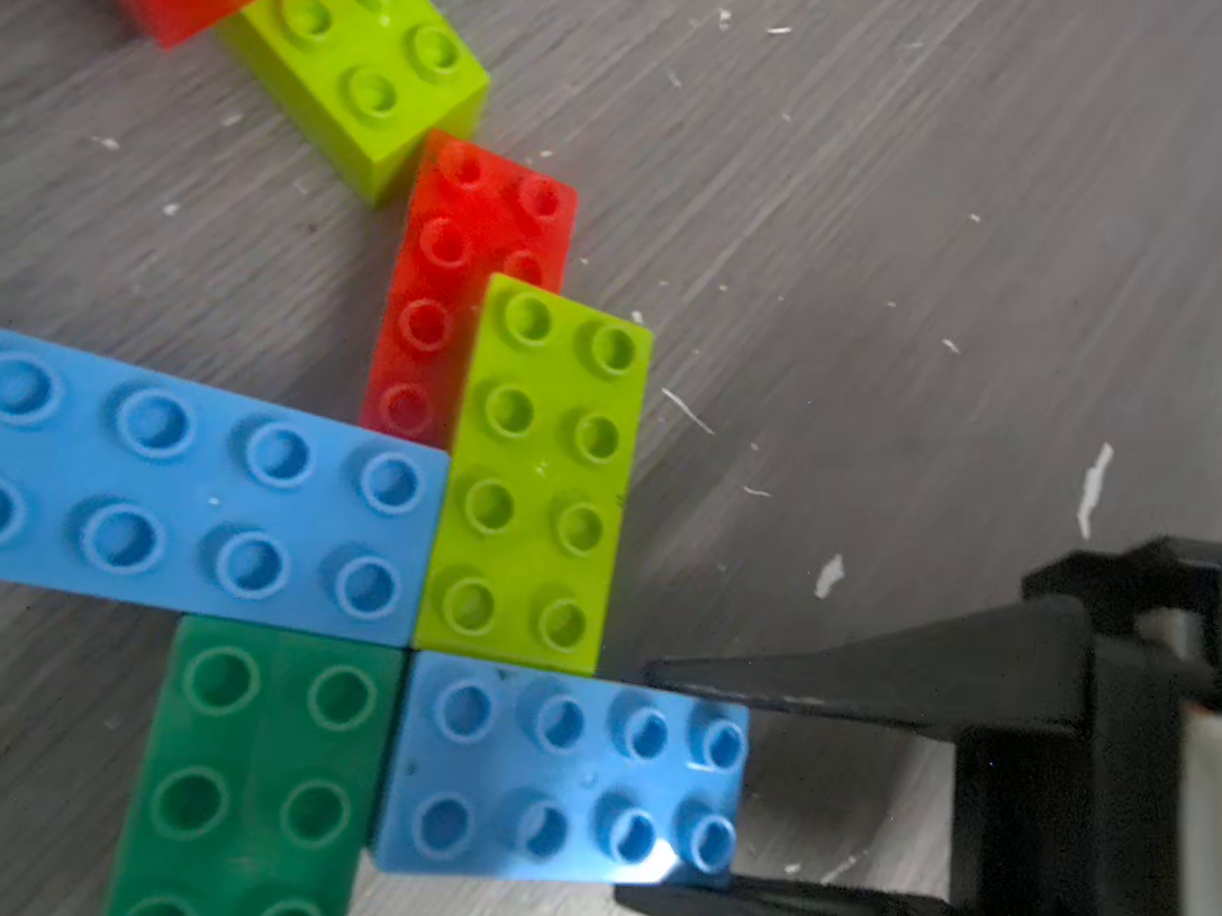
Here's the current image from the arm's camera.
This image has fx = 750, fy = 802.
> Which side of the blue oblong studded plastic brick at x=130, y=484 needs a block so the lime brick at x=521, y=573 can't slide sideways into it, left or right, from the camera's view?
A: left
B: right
B
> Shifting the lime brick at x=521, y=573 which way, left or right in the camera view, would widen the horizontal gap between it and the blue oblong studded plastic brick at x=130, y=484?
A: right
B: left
A
